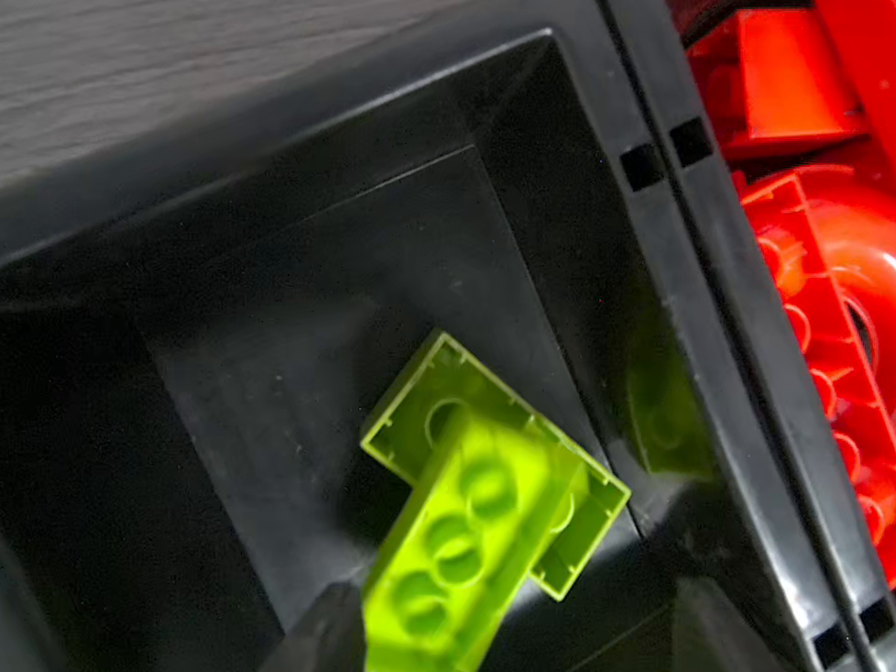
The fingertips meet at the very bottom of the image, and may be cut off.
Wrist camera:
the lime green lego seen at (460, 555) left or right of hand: left
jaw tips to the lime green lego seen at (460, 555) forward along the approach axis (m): 0.031
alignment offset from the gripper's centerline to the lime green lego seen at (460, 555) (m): left 0.010; down 0.022
